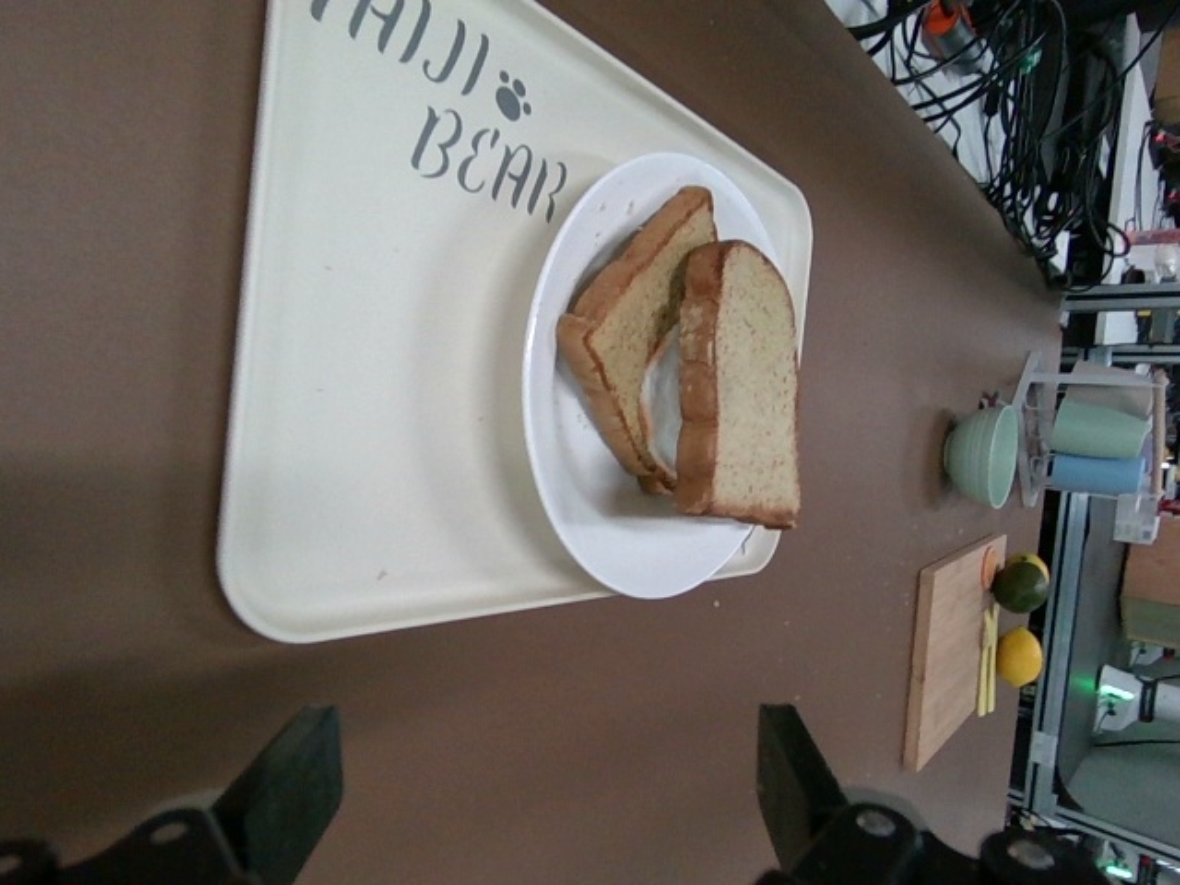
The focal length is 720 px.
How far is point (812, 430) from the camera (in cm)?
55.8
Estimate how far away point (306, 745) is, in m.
0.134
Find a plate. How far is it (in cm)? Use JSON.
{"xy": [649, 552], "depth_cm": 39.0}
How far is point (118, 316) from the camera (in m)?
0.210
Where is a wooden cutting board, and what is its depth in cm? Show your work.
Location: (952, 585)
Edges: (923, 766), (965, 547)
Span in pixels = √((965 − 923)² + (766 − 547)²) = 223 px
Actual span ≈ 26.6 cm
Depth = focal length × actual span / span in pixels = 720 × 26.6 / 223 = 85.9 cm
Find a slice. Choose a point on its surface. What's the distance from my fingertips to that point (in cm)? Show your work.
Where the fingertips would meet: pixel (551, 720), depth ≈ 16.4 cm
Slice: pixel (740, 367), depth ≈ 34.3 cm
Forward = object depth − fingertip depth = 34.3 − 16.4 = 17.9 cm
Right of the fingertips ≈ 8.0 cm
Down from the fingertips ≈ -10.2 cm
Straight-line distance = √(forward² + right² + down²) = √(17.9² + 8.0² + (-10.2)²) = 22.1 cm
